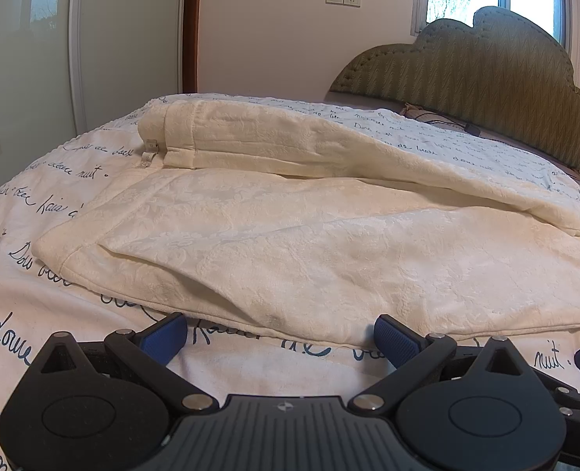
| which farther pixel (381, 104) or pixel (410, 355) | pixel (381, 104) |
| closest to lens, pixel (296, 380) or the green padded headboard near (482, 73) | pixel (296, 380) |
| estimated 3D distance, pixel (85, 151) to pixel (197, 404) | 38.9cm |
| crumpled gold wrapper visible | no |
